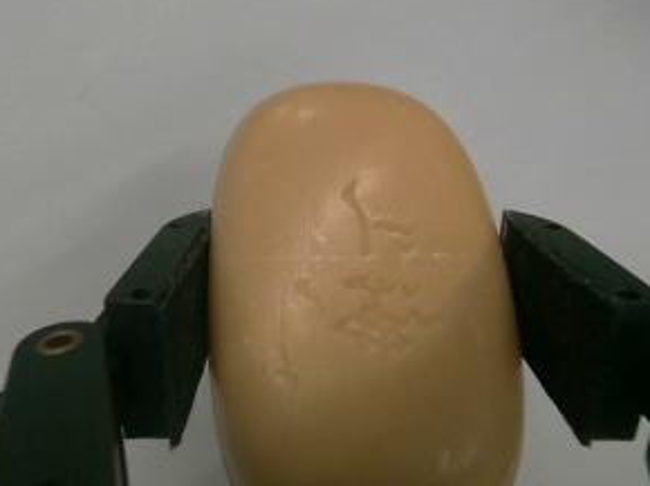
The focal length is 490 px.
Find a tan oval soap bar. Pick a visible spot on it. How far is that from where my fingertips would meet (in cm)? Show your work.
Where the fingertips would meet: pixel (348, 249), depth ≈ 11.4 cm
Tan oval soap bar: pixel (368, 357), depth ≈ 7.6 cm
Ahead = object depth − fingertip depth = 7.6 − 11.4 = -3.8 cm
Right of the fingertips ≈ 0.0 cm
Down from the fingertips ≈ 1.4 cm
Total distance = √(ahead² + right² + down²) = √((-3.8)² + 0.0² + 1.4²) = 4.0 cm
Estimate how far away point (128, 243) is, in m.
0.16
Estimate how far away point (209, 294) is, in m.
0.09
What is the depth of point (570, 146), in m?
0.19
